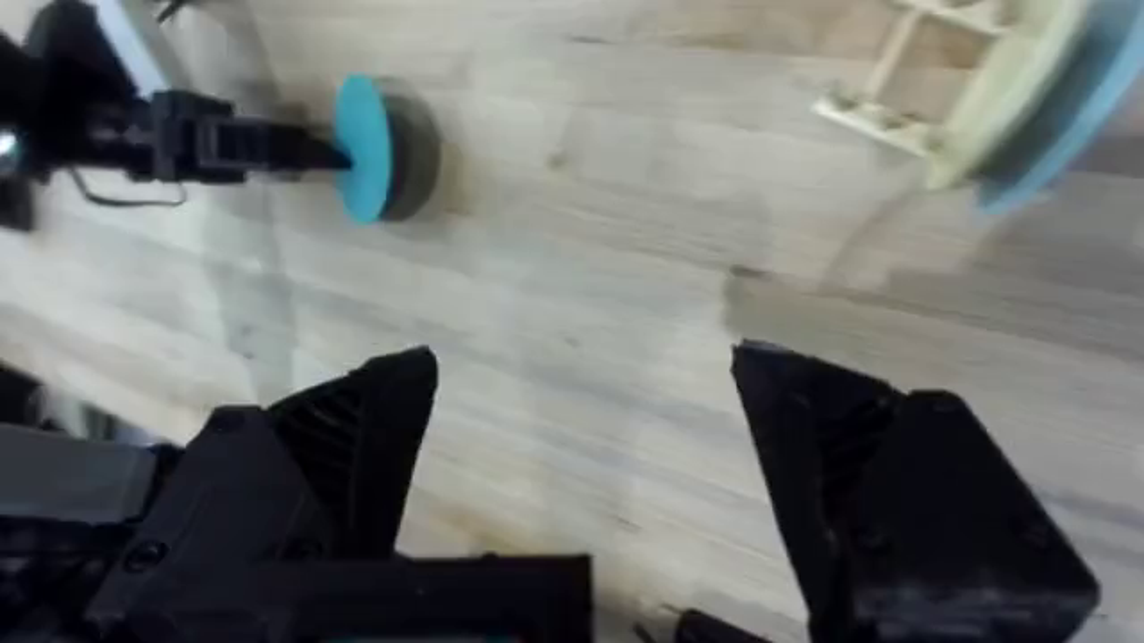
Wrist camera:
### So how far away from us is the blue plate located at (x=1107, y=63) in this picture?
approximately 25 cm

